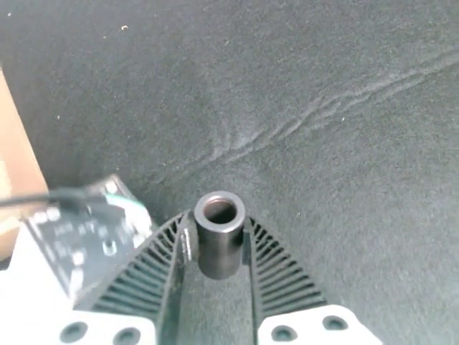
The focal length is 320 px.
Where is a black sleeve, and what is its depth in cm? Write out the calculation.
Position in the image: (216, 254)
Edge pixels: (199, 237), (243, 233)
Span in pixels = sqrt((243 - 199)^2 + (237 - 233)^2) = 44 px
Real span: about 1.7 cm
Distance = focal length * real span / span in pixels = 320 * 1.7 / 44 = 12.4 cm
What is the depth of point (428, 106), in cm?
22.7
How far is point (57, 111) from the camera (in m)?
0.24
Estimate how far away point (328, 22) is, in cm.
24.8
